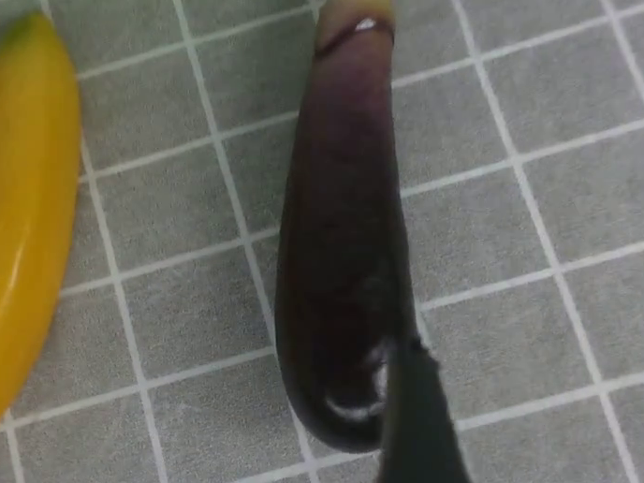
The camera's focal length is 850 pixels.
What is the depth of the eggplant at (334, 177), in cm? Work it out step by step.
True size ~ 14.1 cm
Opposite edges: (321, 10), (356, 451)
Size in pixels = sqrt((356 - 321)**2 + (451 - 10)**2) = 442 px
Depth = focal length * true size / size in pixels = 850 * 14.1 / 442 = 27.1 cm
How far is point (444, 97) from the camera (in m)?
0.298
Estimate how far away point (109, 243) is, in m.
0.303
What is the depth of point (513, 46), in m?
0.299
